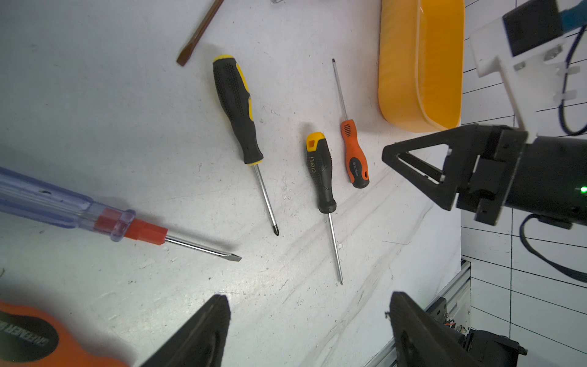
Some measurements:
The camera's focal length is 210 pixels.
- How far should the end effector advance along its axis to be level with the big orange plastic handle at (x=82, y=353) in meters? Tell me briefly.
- Estimated 0.005 metres.
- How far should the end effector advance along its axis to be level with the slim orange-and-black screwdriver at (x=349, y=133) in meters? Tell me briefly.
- Estimated 0.195 metres.
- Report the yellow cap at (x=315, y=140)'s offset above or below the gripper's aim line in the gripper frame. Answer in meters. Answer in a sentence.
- The TCP, moving up or down in the tool frame to center on the yellow cap at (x=315, y=140), needs to go 0.028 metres up.
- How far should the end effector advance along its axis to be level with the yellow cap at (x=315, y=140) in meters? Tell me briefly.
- Estimated 0.150 metres.
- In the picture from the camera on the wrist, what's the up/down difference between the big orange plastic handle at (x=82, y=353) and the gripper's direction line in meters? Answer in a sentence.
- Moving 0.053 metres down aligns it.
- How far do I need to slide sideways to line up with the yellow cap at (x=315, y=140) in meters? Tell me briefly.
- Should be 0.015 metres right.
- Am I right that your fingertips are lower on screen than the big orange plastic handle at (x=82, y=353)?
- No.
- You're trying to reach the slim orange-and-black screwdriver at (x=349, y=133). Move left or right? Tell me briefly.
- Easy: right.
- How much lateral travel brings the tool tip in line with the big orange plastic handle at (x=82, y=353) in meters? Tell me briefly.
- From here, 0.132 metres left.
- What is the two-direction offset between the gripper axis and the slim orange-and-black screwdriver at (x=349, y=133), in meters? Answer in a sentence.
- The gripper should go 0.060 metres right and 0.024 metres up.
